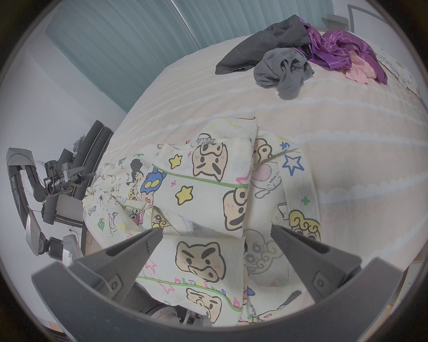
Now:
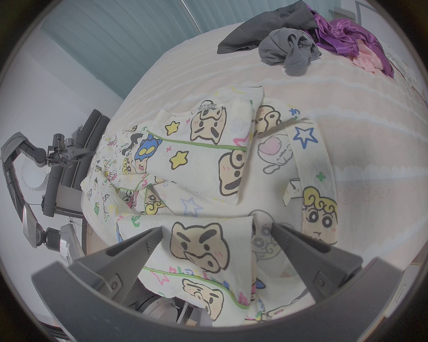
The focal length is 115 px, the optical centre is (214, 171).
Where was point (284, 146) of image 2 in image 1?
[274, 173]
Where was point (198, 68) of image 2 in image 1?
[198, 90]
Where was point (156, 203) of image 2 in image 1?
[162, 222]
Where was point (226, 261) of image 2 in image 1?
[223, 272]
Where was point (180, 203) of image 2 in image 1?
[183, 223]
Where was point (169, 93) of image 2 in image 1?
[171, 114]
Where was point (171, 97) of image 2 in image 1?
[173, 119]
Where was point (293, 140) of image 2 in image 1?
[282, 168]
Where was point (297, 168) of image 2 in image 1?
[284, 193]
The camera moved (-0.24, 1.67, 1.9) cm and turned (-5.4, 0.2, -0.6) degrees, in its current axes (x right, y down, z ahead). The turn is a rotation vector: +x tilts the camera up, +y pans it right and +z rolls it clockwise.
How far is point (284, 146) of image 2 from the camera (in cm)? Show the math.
Same point in image 1: (274, 173)
Lens distortion: too large to triangulate
Estimated depth ≈ 10.3 cm
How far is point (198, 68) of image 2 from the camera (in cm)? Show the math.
Same point in image 1: (198, 90)
Lens distortion: too large to triangulate
Estimated depth ≈ 24.6 cm
